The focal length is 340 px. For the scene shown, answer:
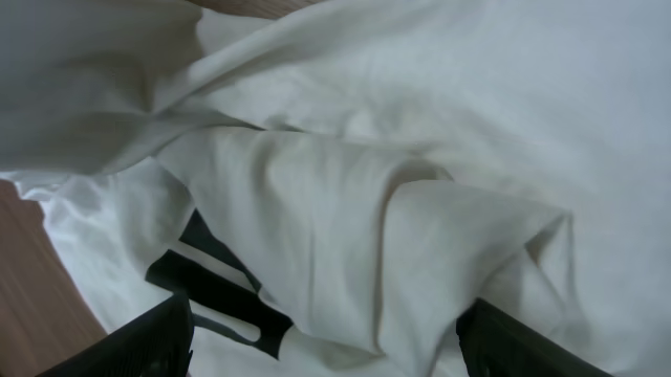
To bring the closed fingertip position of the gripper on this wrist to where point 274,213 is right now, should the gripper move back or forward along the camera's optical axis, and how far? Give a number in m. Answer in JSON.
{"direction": "forward", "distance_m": 0.032}

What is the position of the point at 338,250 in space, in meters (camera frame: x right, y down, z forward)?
(0.002, 0.021, 0.113)

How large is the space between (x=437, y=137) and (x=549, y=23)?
0.180 feet

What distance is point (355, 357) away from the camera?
130 millimetres

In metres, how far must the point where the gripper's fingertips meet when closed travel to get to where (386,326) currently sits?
0.02

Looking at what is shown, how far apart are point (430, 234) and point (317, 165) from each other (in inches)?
1.82

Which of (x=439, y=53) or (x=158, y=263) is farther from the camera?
(x=158, y=263)

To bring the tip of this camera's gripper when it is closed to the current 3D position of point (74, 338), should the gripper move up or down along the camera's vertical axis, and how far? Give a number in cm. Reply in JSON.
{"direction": "down", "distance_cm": 9.0}

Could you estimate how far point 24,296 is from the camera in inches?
12.11

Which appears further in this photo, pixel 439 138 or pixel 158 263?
pixel 158 263

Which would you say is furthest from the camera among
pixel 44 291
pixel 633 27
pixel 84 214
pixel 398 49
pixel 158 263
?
pixel 44 291

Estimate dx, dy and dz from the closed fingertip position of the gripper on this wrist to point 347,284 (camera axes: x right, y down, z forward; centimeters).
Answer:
(0.5, -0.3, 1.6)

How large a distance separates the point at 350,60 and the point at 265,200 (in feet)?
0.24

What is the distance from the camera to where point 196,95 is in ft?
0.52

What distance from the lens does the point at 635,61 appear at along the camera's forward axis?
0.364 ft

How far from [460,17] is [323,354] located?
142 millimetres

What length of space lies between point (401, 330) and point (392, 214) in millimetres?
35

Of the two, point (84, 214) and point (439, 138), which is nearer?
point (439, 138)

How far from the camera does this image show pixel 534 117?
4.90 inches

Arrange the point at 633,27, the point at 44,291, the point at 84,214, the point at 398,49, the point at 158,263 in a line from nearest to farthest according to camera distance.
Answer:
1. the point at 633,27
2. the point at 398,49
3. the point at 158,263
4. the point at 84,214
5. the point at 44,291

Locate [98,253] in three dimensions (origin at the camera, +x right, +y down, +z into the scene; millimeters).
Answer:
(-159, 45, 229)

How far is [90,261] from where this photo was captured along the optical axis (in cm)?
23.1

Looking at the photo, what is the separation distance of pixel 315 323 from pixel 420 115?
9.2 centimetres

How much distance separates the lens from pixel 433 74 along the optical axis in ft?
0.46

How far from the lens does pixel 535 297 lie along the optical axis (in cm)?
10.3

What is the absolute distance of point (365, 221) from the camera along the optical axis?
0.355 feet

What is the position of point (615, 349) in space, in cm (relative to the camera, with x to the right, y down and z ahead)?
(9.9, 5.6, 11.7)
